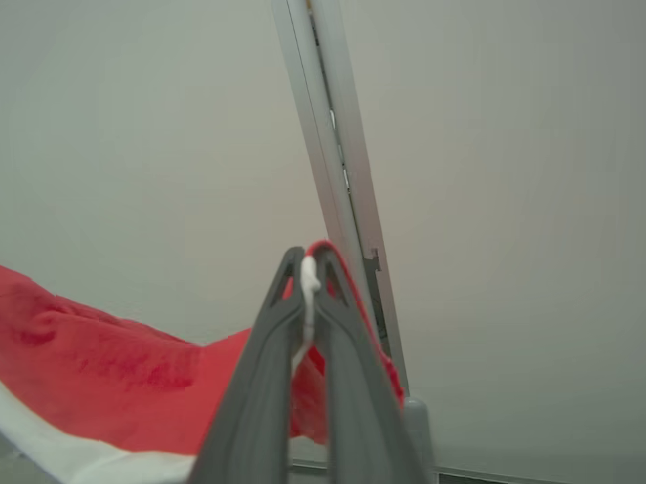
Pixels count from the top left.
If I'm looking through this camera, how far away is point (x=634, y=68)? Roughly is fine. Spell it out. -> Thirty-two centimetres.
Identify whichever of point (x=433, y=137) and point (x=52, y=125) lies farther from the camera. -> Point (x=52, y=125).
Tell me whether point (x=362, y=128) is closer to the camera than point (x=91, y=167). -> Yes.
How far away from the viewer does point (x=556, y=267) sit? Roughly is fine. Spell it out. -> Forty centimetres.
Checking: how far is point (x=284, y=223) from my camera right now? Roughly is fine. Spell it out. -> Forty-five centimetres.
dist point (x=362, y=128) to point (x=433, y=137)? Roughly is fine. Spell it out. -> Eight centimetres.
